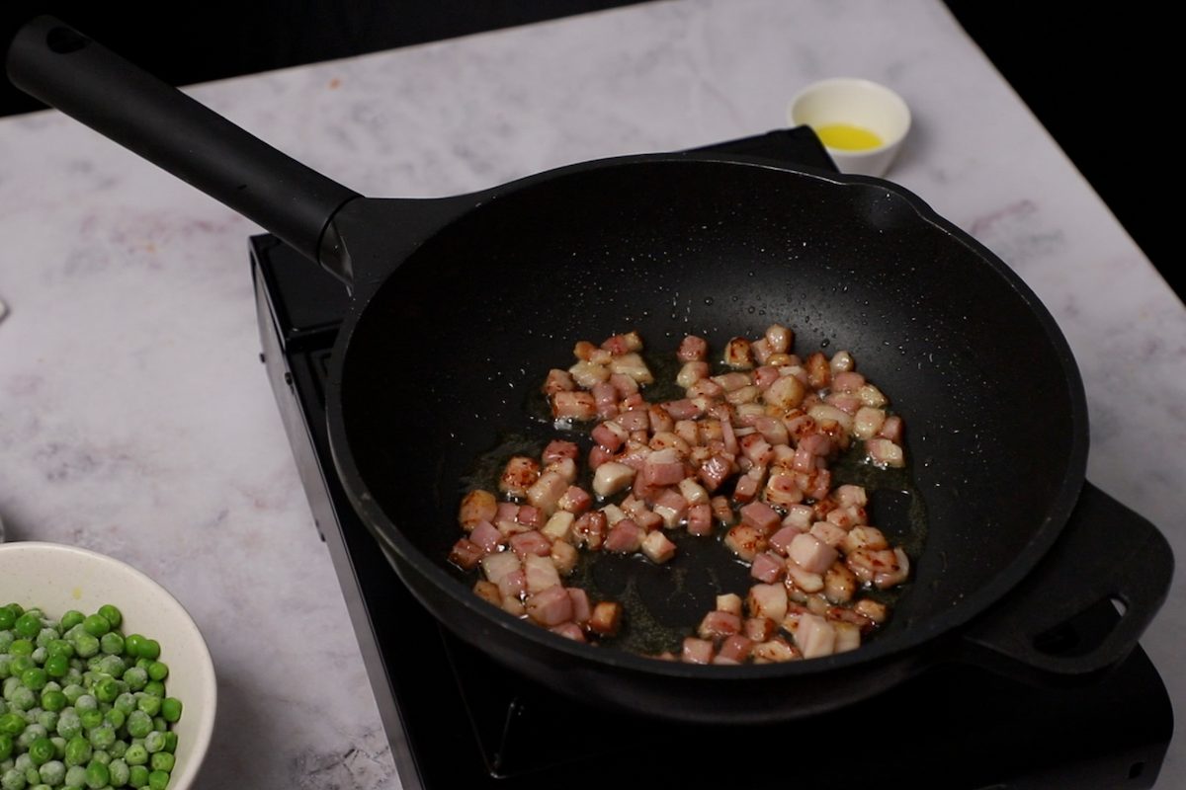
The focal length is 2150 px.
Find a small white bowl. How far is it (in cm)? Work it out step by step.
Position in the image: (854, 114)
Opposite edges: (800, 91), (900, 143)
Apparent span = √((900 - 800)² + (143 - 91)²) = 113 px
Physical span ≈ 6.2 cm
Distance = focal length · physical span / apparent span = 2150 · 6.2 / 113 = 118.0 cm
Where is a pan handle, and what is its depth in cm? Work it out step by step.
Position in the image: (1079, 597)
Opposite edges: (994, 671), (1155, 528)
Apparent span = √((1155 - 994)² + (671 - 528)²) = 215 px
Physical span ≈ 7.7 cm
Distance = focal length · physical span / apparent span = 2150 · 7.7 / 215 = 77.0 cm
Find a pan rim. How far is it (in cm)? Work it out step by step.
Position in the image: (735, 672)
Opposite edges: (332, 453), (1085, 465)
Apparent span = √((1085 - 332)² + (465 - 453)²) = 753 px
Physical span ≈ 26.7 cm
Distance = focal length · physical span / apparent span = 2150 · 26.7 / 753 = 76.2 cm
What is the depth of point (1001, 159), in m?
1.16
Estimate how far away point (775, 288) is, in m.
0.98
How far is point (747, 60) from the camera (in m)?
1.22
